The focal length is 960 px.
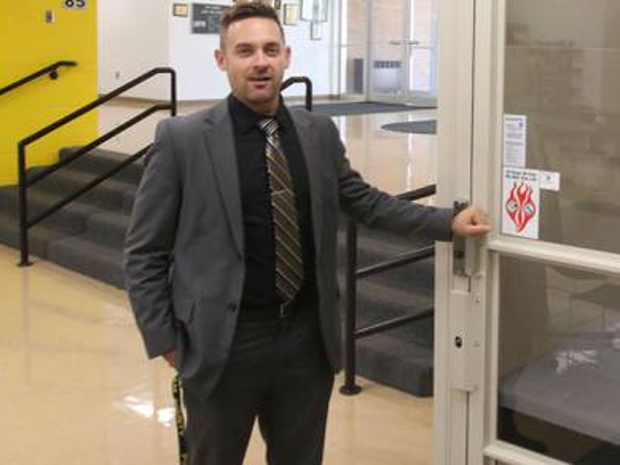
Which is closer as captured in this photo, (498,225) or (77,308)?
(498,225)

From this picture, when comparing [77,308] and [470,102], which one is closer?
[470,102]

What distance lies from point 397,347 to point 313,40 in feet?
39.4

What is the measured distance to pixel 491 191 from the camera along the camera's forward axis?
2.51 meters

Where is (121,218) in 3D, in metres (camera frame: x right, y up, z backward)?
(-1.30, 0.09, -6.87)

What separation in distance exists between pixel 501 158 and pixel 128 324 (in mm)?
3372

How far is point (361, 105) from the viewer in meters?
15.3

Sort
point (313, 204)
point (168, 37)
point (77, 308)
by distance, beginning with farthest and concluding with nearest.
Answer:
point (168, 37)
point (77, 308)
point (313, 204)

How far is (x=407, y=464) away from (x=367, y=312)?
4.62 ft

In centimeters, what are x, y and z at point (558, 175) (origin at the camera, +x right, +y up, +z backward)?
(64, 15, -243)

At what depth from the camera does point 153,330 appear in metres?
2.24

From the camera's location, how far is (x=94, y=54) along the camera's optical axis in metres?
8.70

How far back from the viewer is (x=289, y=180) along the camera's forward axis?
2.32 m

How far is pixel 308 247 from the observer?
2350 millimetres

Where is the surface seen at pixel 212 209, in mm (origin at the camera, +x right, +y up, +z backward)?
(-222, 53, -2256)

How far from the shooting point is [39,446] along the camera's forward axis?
3.82 metres

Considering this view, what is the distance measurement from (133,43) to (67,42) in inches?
236

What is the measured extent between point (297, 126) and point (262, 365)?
1.93ft

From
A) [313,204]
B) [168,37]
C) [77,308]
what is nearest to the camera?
[313,204]

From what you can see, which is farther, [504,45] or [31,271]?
[31,271]

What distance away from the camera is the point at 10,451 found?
377cm

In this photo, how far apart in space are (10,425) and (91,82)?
17.0 ft

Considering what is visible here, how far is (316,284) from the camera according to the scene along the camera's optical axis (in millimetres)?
2359
